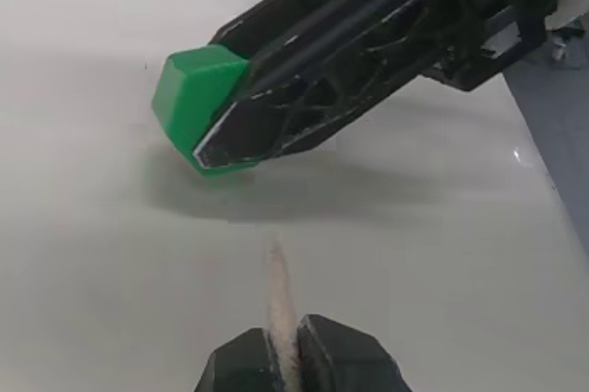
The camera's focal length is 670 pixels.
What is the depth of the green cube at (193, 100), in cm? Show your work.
Physical size: about 3.1 cm
Endpoints: (177, 150), (212, 45)
Apparent size = sqrt((212 - 177)^2 + (150 - 45)^2) = 111 px
Depth = focal length * physical size / apparent size = 670 * 3.1 / 111 = 18.7 cm
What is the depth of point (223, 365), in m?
0.080
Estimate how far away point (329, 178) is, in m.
0.205
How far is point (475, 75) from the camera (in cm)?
18.4
